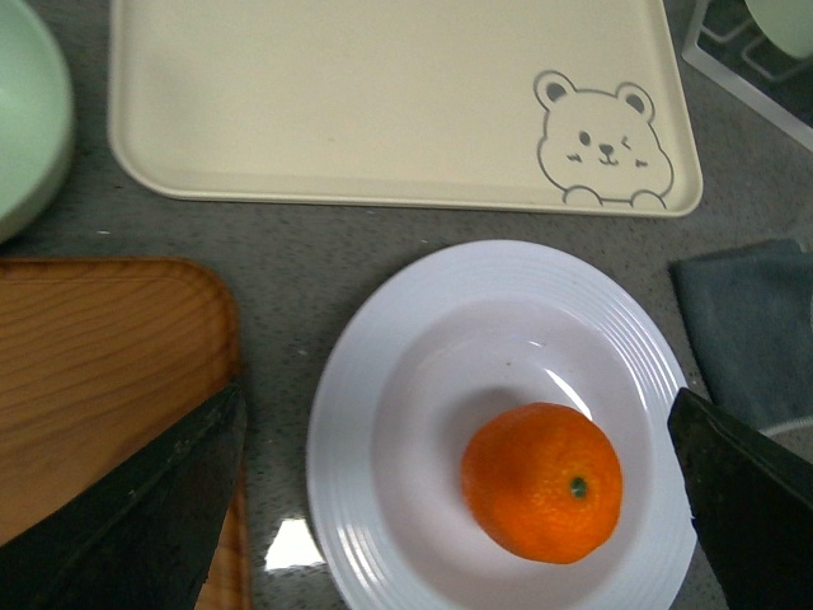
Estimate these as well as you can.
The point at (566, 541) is 6.9 cm above the counter.
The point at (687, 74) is 0.0 cm above the counter.
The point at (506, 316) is 2.0 cm above the counter.
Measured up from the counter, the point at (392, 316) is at 3.0 cm.
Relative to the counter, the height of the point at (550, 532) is 6.9 cm.
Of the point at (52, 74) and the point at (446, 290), the point at (52, 74) is higher.
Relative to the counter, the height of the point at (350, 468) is 2.7 cm.
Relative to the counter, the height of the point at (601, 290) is 3.3 cm.
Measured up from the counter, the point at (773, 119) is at 0.0 cm.
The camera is 26.4 cm above the counter.
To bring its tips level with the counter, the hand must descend 16.8 cm.
